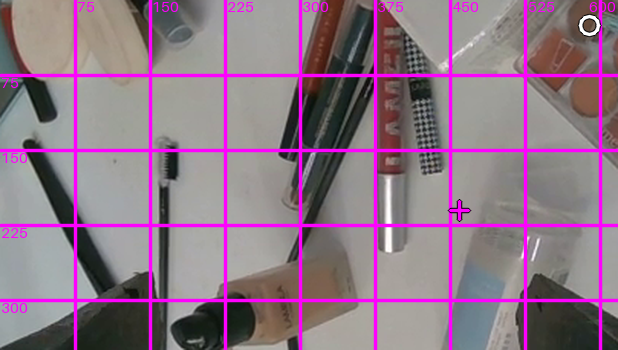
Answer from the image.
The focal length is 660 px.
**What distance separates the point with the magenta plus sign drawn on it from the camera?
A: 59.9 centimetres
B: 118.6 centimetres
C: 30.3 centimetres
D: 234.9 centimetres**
C

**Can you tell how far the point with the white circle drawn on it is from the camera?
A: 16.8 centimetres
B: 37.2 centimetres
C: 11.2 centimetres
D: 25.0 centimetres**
D

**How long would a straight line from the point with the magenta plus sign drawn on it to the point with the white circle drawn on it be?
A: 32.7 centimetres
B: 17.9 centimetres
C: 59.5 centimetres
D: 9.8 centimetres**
D

